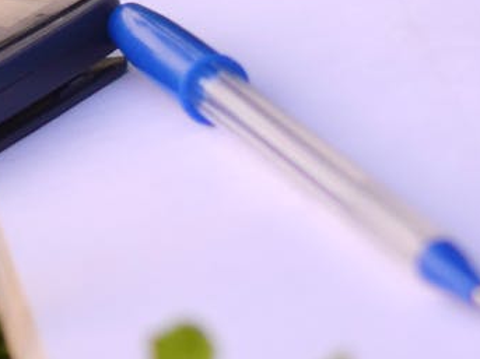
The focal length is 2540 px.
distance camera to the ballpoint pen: 48.7 cm
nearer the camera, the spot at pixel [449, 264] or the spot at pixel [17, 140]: The spot at pixel [449, 264]
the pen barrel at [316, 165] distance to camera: 47.9 cm
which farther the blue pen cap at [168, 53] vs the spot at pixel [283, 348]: The blue pen cap at [168, 53]
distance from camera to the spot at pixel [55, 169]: 50.8 cm
